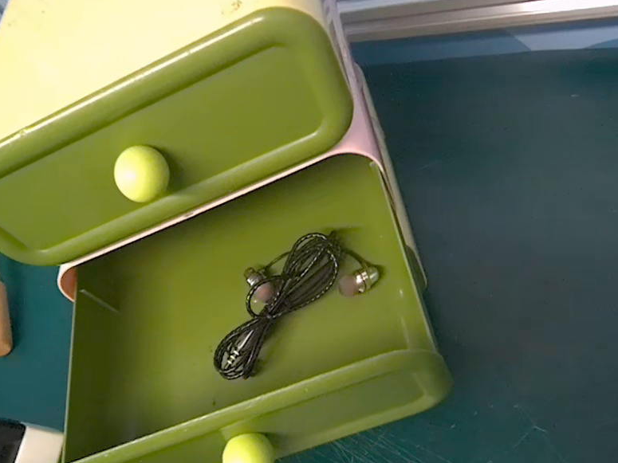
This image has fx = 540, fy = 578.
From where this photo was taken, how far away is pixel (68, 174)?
About 0.257 m.
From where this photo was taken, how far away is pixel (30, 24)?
About 0.310 m.
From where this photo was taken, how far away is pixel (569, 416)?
About 0.297 m.
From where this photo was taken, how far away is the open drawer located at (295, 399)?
About 0.225 m.
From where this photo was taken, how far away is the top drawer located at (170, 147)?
About 0.253 m.
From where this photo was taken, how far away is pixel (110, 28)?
About 0.266 m.
